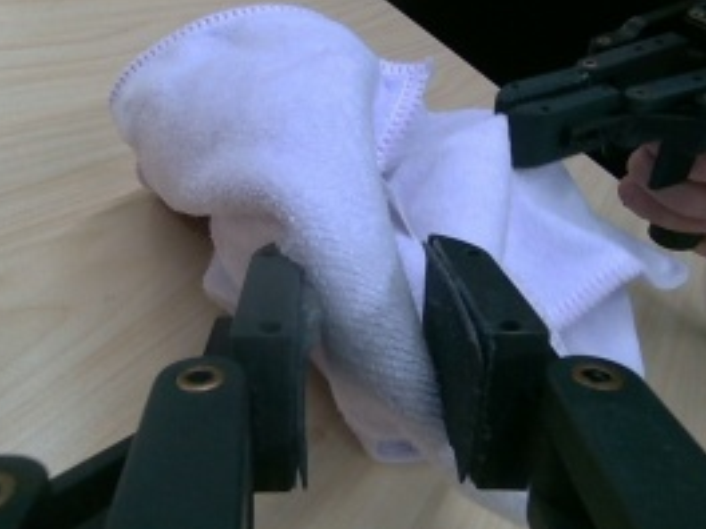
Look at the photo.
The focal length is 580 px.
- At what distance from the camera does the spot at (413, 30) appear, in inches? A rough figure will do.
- Approximately 20 inches.
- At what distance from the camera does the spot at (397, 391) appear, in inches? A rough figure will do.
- Approximately 4 inches.
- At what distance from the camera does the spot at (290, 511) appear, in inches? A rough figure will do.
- Approximately 7 inches.
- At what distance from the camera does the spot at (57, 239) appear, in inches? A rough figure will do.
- Approximately 8 inches.
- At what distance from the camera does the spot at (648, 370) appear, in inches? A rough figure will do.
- Approximately 13 inches.
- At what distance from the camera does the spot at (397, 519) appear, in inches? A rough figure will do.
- Approximately 8 inches.
